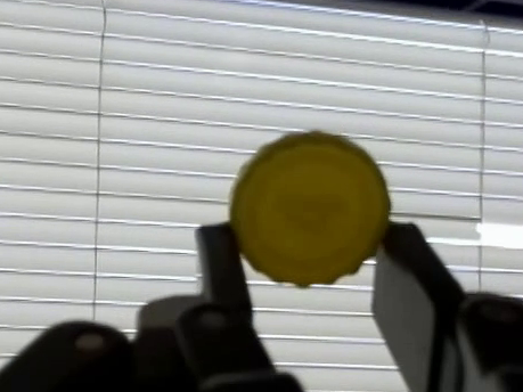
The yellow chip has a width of 0.030m.
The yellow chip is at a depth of 0.157m.
